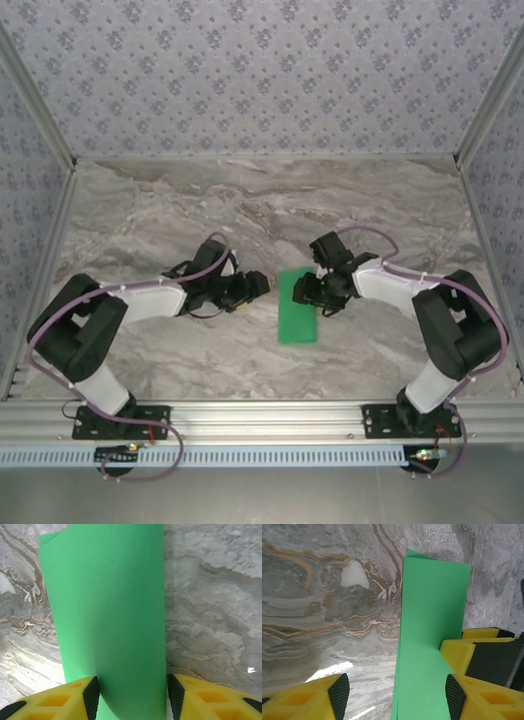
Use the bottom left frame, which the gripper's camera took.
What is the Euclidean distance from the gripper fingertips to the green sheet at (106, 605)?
about 4.7 cm
